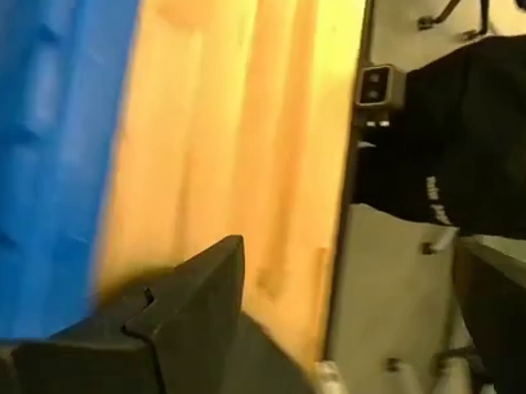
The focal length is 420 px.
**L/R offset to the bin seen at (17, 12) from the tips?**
left 203 mm

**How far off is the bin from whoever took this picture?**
about 269 mm

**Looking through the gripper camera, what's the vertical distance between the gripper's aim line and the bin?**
up 67 mm

